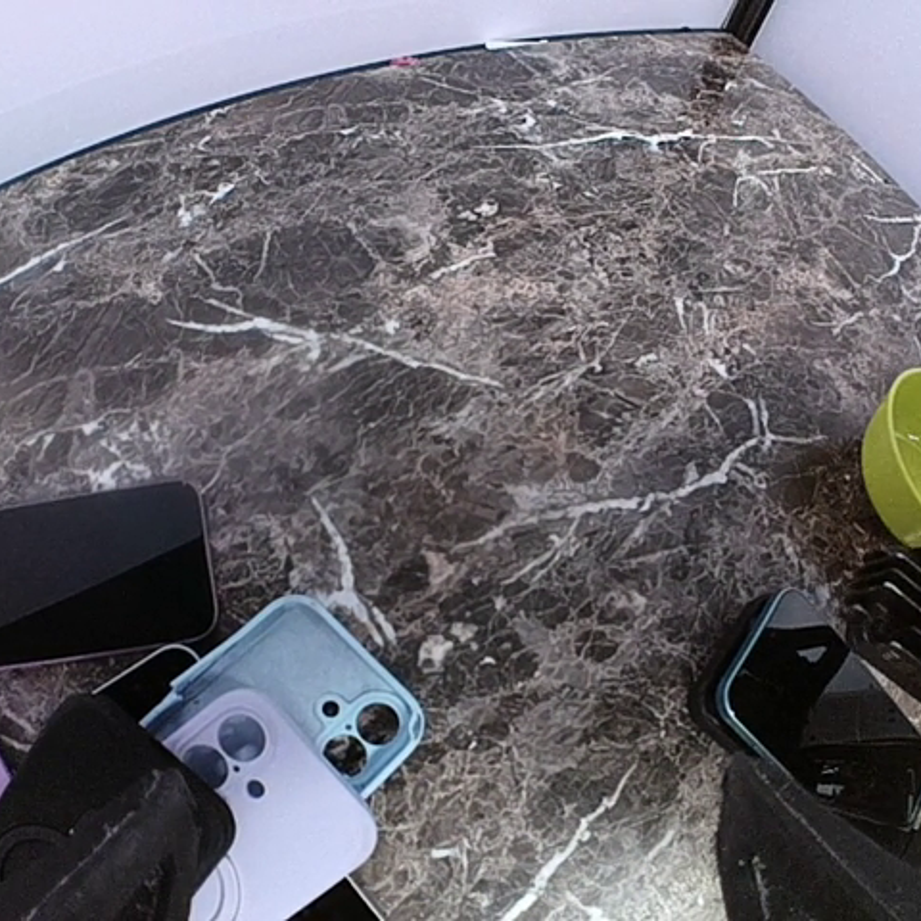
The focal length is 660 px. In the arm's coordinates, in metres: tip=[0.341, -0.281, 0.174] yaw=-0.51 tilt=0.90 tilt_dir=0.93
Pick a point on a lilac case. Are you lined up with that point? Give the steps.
Lilac case: pixel (258, 816)
Where the gripper would land, going straight down: (389, 791)
Error right in the picture ≈ -0.047 m
Error up in the picture ≈ -0.010 m
Picture right, in the arm's axes = (cos(yaw), sin(yaw)) = (cos(-0.51), sin(-0.51)) = (0.873, -0.488)
Picture up, in the arm's axes = (-sin(yaw), cos(yaw)) = (0.488, 0.873)
Move = error right × picture right + error up × picture up = -0.047 × (0.873, -0.488) + (-0.010) × (0.488, 0.873) = (-0.046, 0.014) m
New position = tip + move = (0.341, -0.281) + (-0.046, 0.014) = (0.295, -0.267) m
Distance to move = √((-0.046)² + 0.014²) = 0.048 m
Lined up (within 0.02 m)? 0.048 ≥ 0.02, so no
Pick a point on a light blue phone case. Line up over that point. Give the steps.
Light blue phone case: pixel (306, 682)
Where the gripper would land, going straight down: (389, 791)
Error right in the picture ≈ -0.033 m
Error up in the picture ≈ 0.040 m
Picture right, in the arm's axes = (cos(yaw), sin(yaw)) = (cos(-0.51), sin(-0.51)) = (0.873, -0.488)
Picture up, in the arm's axes = (-sin(yaw), cos(yaw)) = (0.488, 0.873)
Move = error right × picture right + error up × picture up = -0.033 × (0.873, -0.488) + 0.040 × (0.488, 0.873) = (-0.009, 0.051) m
New position = tip + move = (0.341, -0.281) + (-0.009, 0.051) = (0.332, -0.230) m
Distance to move = √((-0.009)² + 0.051²) = 0.052 m
Already lined up (within 0.02 m)? 0.052 ≥ 0.02, so no
